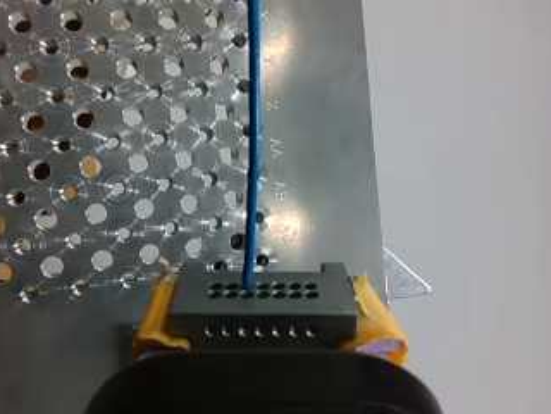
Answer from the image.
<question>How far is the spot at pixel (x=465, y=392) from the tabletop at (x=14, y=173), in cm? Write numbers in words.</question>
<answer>Twenty-five centimetres</answer>
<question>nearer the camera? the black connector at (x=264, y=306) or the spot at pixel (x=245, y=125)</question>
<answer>The black connector at (x=264, y=306)</answer>
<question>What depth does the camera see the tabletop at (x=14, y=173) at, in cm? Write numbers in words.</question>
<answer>Twenty-one centimetres</answer>
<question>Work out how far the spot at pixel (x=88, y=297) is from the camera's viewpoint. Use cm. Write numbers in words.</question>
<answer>Twenty-two centimetres</answer>
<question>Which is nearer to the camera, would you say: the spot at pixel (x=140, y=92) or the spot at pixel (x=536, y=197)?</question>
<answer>The spot at pixel (x=140, y=92)</answer>
